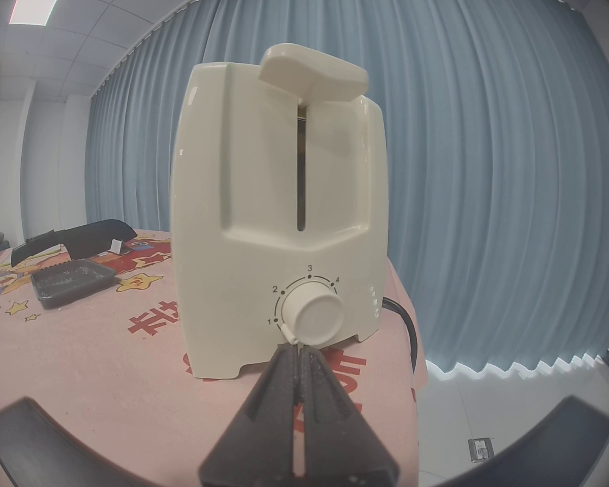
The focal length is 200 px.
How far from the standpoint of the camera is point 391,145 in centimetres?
77.2

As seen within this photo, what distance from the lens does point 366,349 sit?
0.390 feet

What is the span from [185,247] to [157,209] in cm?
171.4

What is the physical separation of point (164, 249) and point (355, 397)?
428 millimetres

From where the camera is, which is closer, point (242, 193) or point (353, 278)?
point (242, 193)

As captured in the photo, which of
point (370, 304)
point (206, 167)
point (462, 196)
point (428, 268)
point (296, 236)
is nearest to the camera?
point (206, 167)

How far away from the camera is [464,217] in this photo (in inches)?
27.75

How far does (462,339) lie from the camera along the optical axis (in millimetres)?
779

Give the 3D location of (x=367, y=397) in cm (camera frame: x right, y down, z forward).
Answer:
(3.3, 7.9, 8.3)

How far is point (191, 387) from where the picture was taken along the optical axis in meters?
0.081

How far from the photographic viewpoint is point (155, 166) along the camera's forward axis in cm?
126.7

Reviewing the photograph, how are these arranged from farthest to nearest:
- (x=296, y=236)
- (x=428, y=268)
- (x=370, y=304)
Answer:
1. (x=428, y=268)
2. (x=370, y=304)
3. (x=296, y=236)

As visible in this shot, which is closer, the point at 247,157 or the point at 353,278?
the point at 247,157

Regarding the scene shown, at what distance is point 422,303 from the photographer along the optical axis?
843 millimetres

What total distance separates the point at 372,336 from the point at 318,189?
110 millimetres

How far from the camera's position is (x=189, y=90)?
0.064m

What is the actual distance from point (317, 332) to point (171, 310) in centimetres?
14.1

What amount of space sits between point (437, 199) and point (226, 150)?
2.957 ft

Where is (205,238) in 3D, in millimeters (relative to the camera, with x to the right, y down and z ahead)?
(-41, -2, 77)

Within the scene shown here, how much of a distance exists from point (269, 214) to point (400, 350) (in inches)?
4.79

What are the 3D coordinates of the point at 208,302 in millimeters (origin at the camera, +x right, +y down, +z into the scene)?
(-43, 27, 81)

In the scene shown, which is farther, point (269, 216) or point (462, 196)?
point (462, 196)

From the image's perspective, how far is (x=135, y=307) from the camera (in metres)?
0.143
